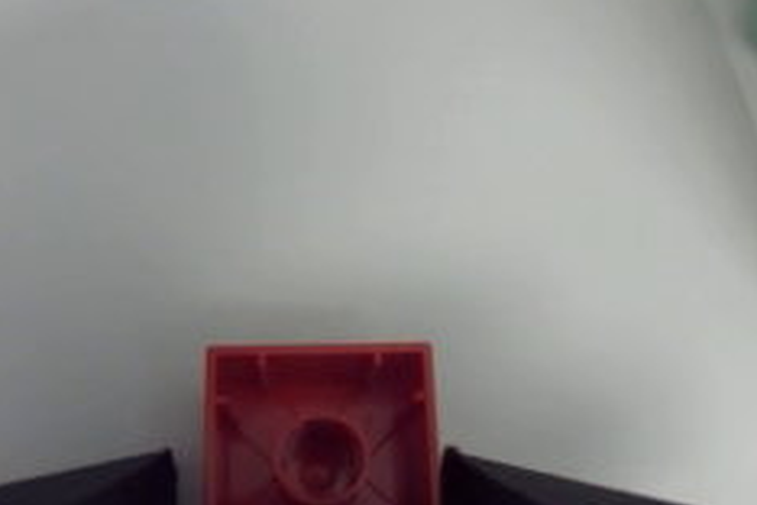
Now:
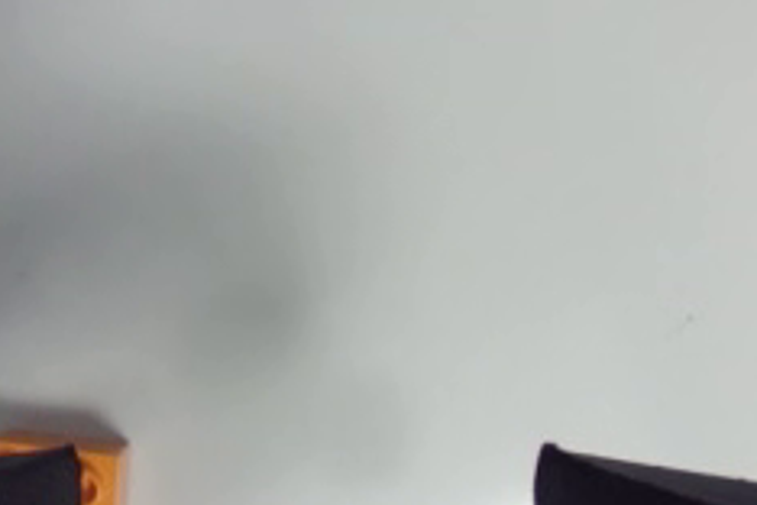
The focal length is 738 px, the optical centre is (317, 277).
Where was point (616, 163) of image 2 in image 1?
out of view
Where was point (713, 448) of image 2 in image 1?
out of view
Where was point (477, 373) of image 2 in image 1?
out of view
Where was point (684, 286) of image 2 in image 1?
out of view
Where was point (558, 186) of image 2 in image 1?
out of view
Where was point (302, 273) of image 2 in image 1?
out of view
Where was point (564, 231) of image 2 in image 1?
out of view
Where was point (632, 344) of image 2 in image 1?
out of view
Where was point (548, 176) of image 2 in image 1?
out of view
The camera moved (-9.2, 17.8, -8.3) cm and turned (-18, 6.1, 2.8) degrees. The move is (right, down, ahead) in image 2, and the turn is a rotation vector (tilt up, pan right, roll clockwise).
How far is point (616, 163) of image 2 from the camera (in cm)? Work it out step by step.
In image 1: out of view, so can't triangulate
Estimated depth ~ 19.3 cm
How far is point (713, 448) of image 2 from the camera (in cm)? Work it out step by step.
In image 1: out of view, so can't triangulate
Estimated depth ~ 19.2 cm
